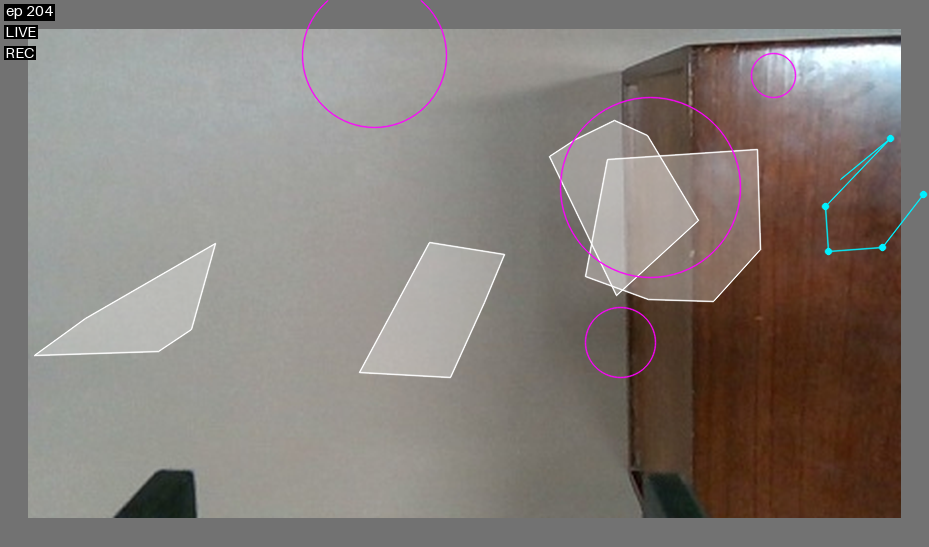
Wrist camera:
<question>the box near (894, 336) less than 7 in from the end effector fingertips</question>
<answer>no</answer>
